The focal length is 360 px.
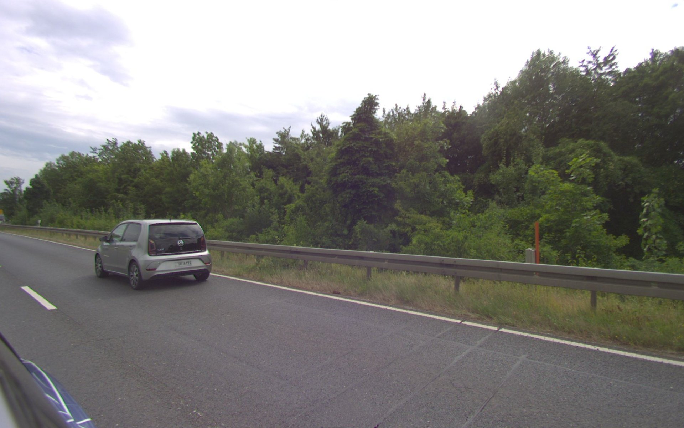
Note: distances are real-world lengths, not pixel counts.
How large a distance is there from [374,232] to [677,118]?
24541 mm

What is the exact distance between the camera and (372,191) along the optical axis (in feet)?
37.6

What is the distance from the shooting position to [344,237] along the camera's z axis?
12.0 metres

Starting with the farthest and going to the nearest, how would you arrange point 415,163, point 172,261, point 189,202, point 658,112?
point 189,202, point 658,112, point 415,163, point 172,261

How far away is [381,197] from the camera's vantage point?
37.8 ft

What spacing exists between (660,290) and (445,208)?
7900 millimetres

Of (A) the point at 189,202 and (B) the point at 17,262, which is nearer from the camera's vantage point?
(B) the point at 17,262

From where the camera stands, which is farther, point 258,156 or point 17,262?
point 258,156

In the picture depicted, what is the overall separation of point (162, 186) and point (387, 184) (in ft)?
104

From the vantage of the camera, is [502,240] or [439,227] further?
[439,227]

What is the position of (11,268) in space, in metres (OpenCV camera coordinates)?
(-9.78, 1.62, 10.71)

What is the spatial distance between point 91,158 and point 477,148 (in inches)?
2020

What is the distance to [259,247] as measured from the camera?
31.4 feet

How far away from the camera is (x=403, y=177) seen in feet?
38.2

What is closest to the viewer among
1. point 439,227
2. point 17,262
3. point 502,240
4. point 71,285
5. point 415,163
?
point 71,285

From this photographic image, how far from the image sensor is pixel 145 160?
4419 centimetres

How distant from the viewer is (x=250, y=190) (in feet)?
55.5

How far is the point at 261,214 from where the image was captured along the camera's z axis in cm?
1595

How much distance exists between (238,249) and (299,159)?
2267cm

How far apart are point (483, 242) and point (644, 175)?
1568cm

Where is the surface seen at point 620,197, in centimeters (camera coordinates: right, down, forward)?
(1563, -84, 1960)

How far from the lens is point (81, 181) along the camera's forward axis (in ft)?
145

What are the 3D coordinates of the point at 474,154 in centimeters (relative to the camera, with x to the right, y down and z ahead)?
(939, -386, 2417)
